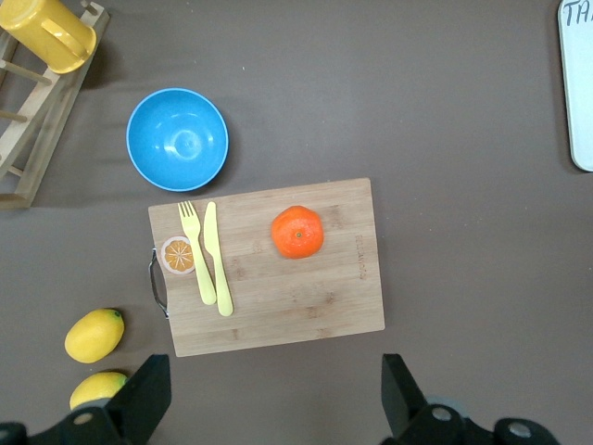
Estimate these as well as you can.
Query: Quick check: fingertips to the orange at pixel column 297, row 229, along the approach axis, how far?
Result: 316 mm ahead.
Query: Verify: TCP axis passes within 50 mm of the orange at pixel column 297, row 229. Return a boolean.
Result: True
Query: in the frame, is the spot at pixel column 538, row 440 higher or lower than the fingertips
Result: In the frame, the spot at pixel column 538, row 440 appears lower than the fingertips.
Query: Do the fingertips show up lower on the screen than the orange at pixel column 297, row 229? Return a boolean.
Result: True.
